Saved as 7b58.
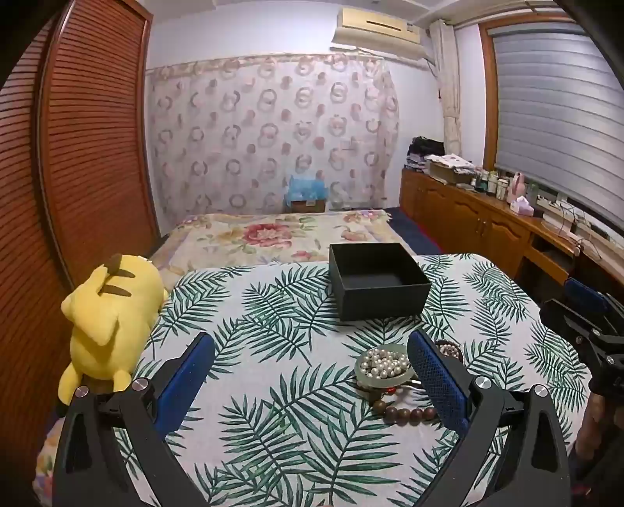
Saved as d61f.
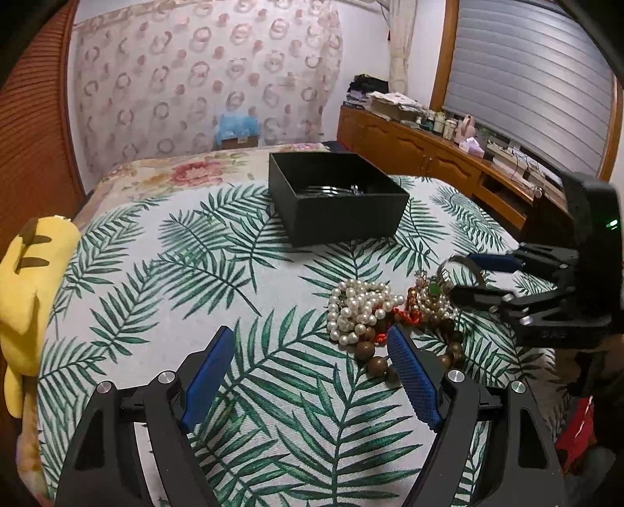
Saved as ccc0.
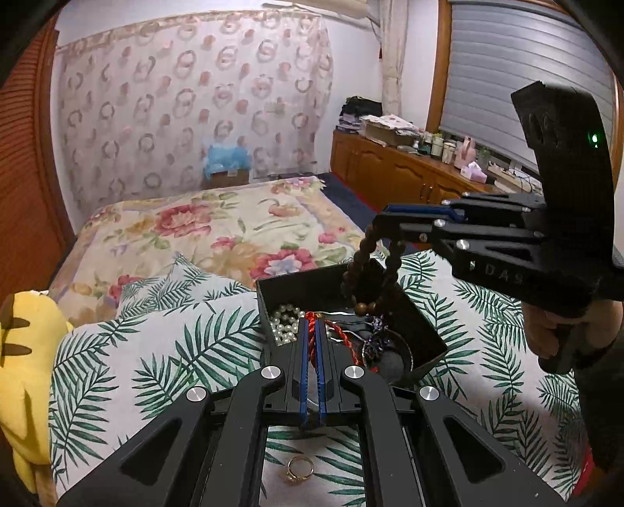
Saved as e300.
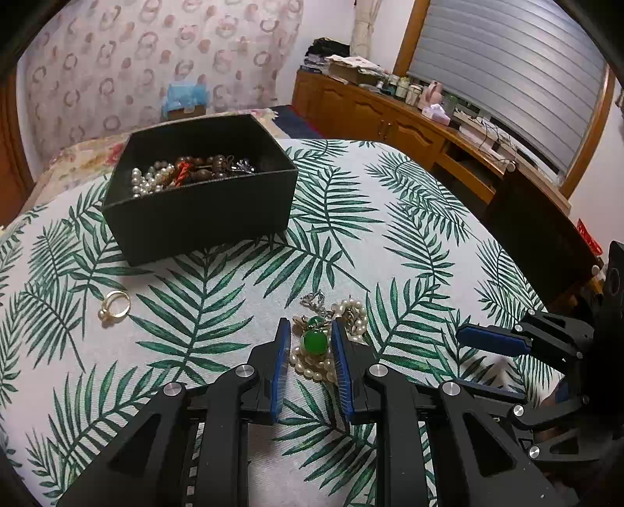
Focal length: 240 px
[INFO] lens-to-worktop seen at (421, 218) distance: 248 mm
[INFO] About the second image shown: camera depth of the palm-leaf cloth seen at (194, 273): 198 mm
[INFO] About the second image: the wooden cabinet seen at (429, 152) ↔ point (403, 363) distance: 1593 mm
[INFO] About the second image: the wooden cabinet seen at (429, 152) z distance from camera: 1291 mm
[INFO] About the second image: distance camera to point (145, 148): 1455 mm
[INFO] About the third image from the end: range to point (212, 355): 88 mm
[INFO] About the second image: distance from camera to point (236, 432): 113 mm
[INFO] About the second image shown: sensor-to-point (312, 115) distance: 1885 mm
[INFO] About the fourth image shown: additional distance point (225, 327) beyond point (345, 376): 53 mm
